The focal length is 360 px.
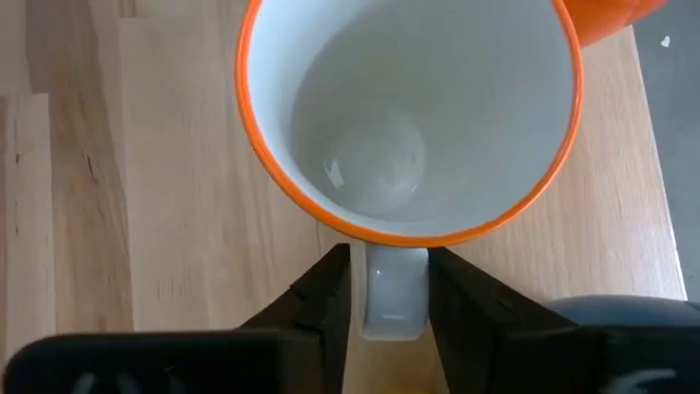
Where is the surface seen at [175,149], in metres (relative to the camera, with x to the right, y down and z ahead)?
(-0.117, -0.031, 0.226)

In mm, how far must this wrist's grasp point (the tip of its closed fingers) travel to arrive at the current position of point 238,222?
143

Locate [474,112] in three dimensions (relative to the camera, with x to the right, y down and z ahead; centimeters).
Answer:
(3.8, -2.8, 11.6)

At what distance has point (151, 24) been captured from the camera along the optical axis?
0.233 m

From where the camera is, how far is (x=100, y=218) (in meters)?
0.217

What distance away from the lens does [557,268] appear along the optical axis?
0.642 feet

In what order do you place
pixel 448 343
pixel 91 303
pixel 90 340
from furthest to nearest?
pixel 91 303 > pixel 448 343 > pixel 90 340

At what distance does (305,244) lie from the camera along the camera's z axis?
22.6 centimetres

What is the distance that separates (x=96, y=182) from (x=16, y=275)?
0.230ft

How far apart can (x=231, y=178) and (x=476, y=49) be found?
170mm

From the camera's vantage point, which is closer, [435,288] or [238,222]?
[435,288]

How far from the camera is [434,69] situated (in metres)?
0.122

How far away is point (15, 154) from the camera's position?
217 mm

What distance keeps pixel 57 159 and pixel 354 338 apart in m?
0.217

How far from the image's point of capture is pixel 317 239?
227mm

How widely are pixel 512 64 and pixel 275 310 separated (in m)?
0.090

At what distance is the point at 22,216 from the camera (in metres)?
0.214

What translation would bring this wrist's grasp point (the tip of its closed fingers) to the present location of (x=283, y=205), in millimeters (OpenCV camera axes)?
(-58, -13, 118)

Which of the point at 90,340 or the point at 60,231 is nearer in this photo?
the point at 90,340

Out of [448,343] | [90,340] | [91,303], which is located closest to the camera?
[90,340]

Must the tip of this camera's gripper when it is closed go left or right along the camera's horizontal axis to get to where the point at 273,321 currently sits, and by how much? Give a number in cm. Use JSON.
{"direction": "left", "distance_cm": 2.5}

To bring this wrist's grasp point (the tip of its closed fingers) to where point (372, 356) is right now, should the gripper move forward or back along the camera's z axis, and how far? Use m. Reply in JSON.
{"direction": "forward", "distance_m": 0.112}

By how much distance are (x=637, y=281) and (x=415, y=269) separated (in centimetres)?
18.0

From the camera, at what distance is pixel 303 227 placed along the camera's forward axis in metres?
0.227

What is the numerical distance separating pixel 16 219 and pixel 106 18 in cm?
13.9

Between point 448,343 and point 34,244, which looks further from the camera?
point 34,244

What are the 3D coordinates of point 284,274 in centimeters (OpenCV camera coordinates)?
(-4.6, 4.8, 22.3)
